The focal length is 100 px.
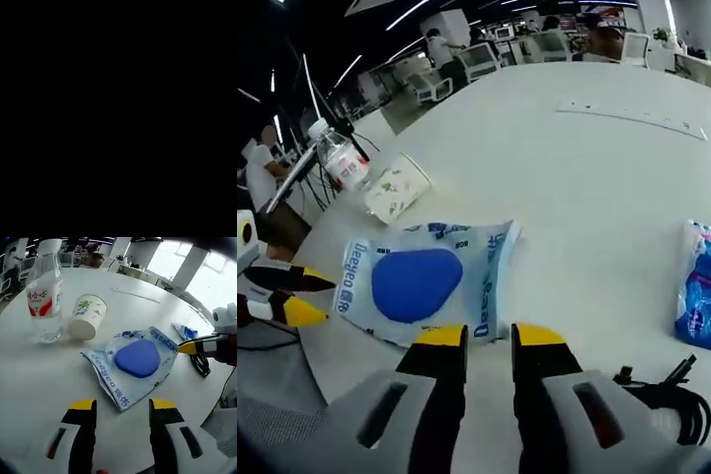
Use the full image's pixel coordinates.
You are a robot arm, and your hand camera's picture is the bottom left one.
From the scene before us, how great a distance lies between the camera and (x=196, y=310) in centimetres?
117.3

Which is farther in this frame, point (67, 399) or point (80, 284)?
point (80, 284)

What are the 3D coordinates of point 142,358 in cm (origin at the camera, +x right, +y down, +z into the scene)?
(4.5, 0.6, 19.3)

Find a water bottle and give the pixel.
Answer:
(43, 291)

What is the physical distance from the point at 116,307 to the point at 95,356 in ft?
0.702

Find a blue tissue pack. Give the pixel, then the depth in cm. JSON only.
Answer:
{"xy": [184, 331], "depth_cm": 31.9}

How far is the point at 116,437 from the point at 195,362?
11.86 inches

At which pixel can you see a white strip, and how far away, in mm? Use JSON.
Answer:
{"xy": [134, 294], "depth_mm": 456}

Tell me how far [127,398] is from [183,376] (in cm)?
16.6

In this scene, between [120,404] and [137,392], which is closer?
[120,404]

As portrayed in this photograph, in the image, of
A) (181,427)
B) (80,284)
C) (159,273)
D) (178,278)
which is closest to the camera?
(181,427)

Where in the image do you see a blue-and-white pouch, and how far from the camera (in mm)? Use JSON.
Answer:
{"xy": [114, 377], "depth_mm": 157}

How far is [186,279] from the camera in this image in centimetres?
180.9

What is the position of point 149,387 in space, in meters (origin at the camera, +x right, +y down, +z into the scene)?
(0.053, 0.056, 0.170)

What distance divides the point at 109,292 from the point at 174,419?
0.453 meters

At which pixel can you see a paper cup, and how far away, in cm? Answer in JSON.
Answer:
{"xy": [87, 316], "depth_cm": 15.5}

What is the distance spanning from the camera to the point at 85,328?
0.527 feet

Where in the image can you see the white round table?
[21, 380]

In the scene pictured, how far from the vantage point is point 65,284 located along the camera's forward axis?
0.331 metres

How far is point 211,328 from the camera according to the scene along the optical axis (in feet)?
2.906

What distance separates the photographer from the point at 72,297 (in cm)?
27.6

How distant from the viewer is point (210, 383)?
9.47 inches

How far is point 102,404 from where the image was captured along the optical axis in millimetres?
135
